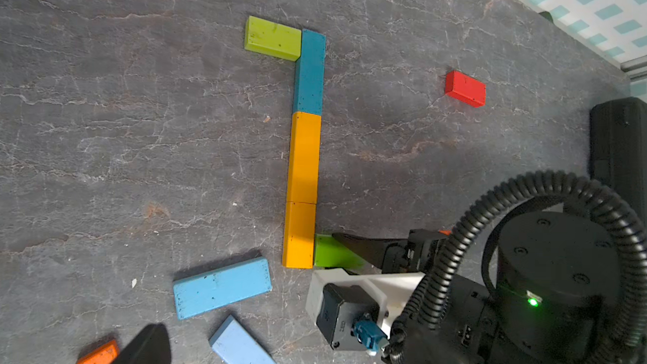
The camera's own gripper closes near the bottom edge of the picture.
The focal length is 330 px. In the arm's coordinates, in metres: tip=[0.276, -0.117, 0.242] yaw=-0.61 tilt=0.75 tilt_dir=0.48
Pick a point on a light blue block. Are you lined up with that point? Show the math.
Light blue block: at (242, 354)
Spot straight below the gripper: (184, 260)
Error right in the picture ≈ 0.052 m
Error up in the picture ≈ -0.077 m
Picture right, in the arm's axes = (cos(yaw), sin(yaw)) = (cos(-0.61), sin(-0.61)) = (0.820, -0.573)
Picture up, in the arm's axes = (-sin(yaw), cos(yaw)) = (0.573, 0.820)
Move = error right × picture right + error up × picture up = 0.052 × (0.820, -0.573) + (-0.077) × (0.573, 0.820) = (-0.001, -0.093) m
New position = tip + move = (0.276, -0.117) + (-0.001, -0.093) = (0.275, -0.210) m
Distance to move = √((-0.001)² + (-0.093)²) = 0.093 m
Lined up (within 0.02 m)? 0.093 ≥ 0.02, so no
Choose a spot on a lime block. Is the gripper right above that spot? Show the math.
Lime block: at (271, 37)
Spot straight below the gripper: (184, 260)
Error right in the picture ≈ 0.076 m
Error up in the picture ≈ 0.212 m
Picture right, in the arm's axes = (cos(yaw), sin(yaw)) = (cos(-0.61), sin(-0.61)) = (0.820, -0.573)
Picture up, in the arm's axes = (-sin(yaw), cos(yaw)) = (0.573, 0.820)
Move = error right × picture right + error up × picture up = 0.076 × (0.820, -0.573) + 0.212 × (0.573, 0.820) = (0.184, 0.130) m
New position = tip + move = (0.276, -0.117) + (0.184, 0.130) = (0.460, 0.013) m
Distance to move = √(0.184² + 0.130²) = 0.225 m
Lined up (within 0.02 m)? 0.225 ≥ 0.02, so no
